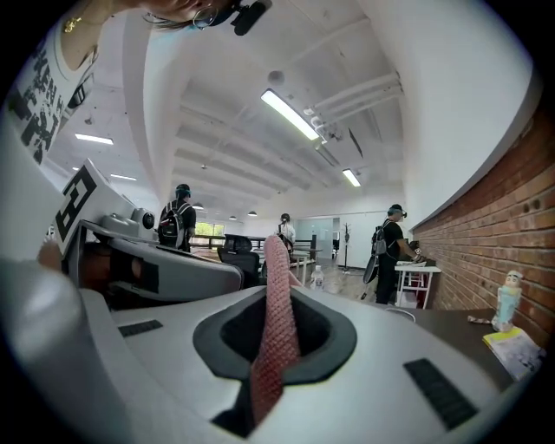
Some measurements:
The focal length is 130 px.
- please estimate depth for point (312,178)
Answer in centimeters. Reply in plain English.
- The z-distance from the camera to point (312,178) is 500.6 centimeters.
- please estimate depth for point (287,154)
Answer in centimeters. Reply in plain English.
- The z-distance from the camera to point (287,154) is 347.0 centimeters.
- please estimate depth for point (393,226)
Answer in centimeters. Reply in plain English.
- The z-distance from the camera to point (393,226) is 150.2 centimeters.
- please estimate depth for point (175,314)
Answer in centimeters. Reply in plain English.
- The z-distance from the camera to point (175,314) is 4.2 centimeters.
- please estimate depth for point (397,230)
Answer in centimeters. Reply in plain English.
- The z-distance from the camera to point (397,230) is 146.3 centimeters.
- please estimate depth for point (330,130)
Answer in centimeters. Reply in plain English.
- The z-distance from the camera to point (330,130) is 196.3 centimeters.
